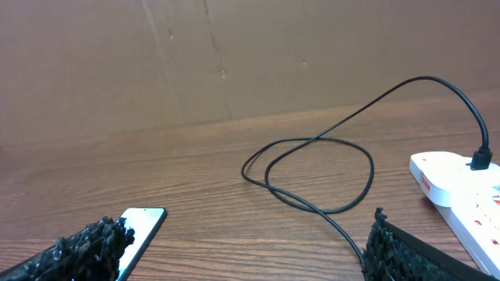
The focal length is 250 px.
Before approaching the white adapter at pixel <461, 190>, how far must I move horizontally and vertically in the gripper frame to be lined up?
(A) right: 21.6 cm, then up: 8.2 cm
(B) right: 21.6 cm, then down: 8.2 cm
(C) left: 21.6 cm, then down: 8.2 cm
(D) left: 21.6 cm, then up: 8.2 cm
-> (B) right: 21.6 cm, then down: 8.2 cm
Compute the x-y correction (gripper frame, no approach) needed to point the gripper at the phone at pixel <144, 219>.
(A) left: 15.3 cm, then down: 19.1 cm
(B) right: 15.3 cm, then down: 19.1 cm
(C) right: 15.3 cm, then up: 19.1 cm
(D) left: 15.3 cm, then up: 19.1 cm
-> (A) left: 15.3 cm, then down: 19.1 cm
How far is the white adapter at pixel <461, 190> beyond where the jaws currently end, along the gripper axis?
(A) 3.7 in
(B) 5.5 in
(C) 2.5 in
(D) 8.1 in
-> (B) 5.5 in
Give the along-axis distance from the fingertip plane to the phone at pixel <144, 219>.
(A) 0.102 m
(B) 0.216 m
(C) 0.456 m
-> (B) 0.216 m
